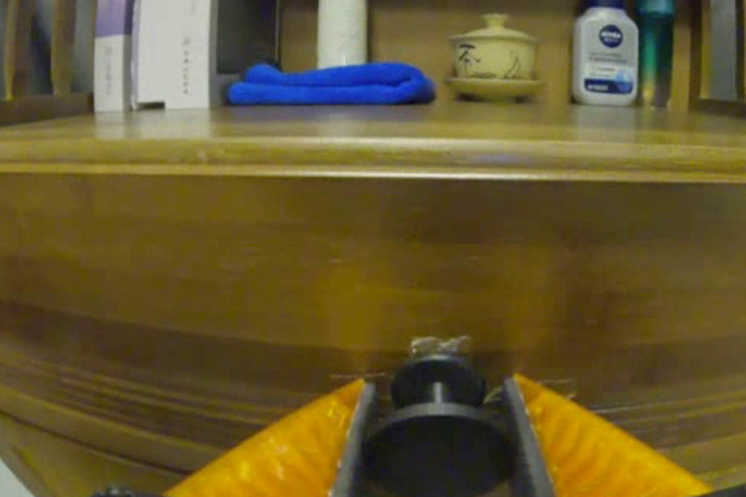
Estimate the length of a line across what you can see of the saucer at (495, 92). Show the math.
Actual size ≈ 6.8 cm
Opposite edges: (454, 87), (536, 90)
Size in the image = √((536 − 454)² + (90 − 87)²) = 82 px
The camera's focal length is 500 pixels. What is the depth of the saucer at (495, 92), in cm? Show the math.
Depth = focal length × actual size ÷ size in the image = 500 × 6.8 ÷ 82 = 41.5 cm
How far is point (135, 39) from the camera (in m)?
0.30
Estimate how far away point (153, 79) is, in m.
0.31
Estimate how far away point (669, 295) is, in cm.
13.1
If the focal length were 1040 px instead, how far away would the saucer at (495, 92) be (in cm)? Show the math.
Depth = focal length × actual size ÷ size in the image = 1040 × 6.8 ÷ 82 = 86.2 cm
